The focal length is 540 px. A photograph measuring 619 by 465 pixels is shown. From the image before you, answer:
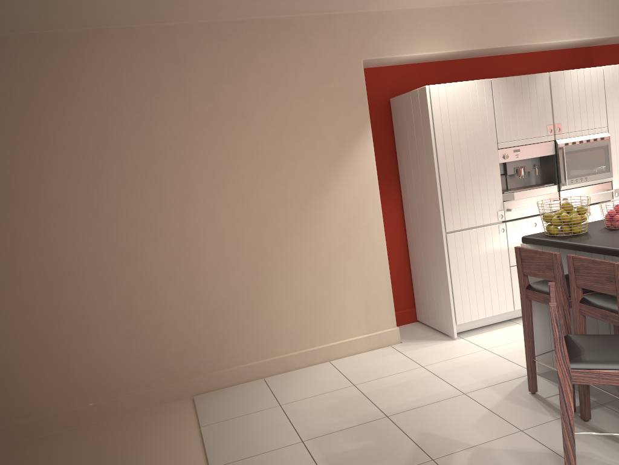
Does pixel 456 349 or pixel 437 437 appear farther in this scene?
pixel 456 349

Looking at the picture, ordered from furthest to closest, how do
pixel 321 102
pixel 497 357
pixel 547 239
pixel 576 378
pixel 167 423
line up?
pixel 321 102 → pixel 497 357 → pixel 167 423 → pixel 547 239 → pixel 576 378

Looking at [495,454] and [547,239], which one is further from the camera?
[547,239]

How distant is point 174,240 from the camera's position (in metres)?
4.36

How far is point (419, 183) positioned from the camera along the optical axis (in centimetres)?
498

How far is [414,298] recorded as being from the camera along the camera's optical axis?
5.52 m

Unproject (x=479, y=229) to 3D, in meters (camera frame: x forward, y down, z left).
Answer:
(4.84, 0.00, -1.54)

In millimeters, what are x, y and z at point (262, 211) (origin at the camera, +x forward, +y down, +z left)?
(4554, -150, 398)

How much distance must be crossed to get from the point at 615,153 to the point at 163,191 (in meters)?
4.27

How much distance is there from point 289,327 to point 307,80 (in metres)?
2.14

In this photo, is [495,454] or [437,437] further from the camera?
[437,437]

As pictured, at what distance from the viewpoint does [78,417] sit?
422 centimetres

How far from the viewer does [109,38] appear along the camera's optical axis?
4.11 m

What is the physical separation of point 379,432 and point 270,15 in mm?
3303

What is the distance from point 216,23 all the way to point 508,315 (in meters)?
3.72

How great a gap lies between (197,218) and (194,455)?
1.81 meters

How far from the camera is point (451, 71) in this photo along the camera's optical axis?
5457 mm

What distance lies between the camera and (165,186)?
14.1 feet

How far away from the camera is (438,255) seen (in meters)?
4.88

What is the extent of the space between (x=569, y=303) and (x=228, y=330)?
8.66 ft

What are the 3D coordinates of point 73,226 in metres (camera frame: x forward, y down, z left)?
(4.13, -0.02, 1.82)

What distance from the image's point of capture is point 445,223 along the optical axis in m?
4.74

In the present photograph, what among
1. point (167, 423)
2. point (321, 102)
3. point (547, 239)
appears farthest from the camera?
point (321, 102)
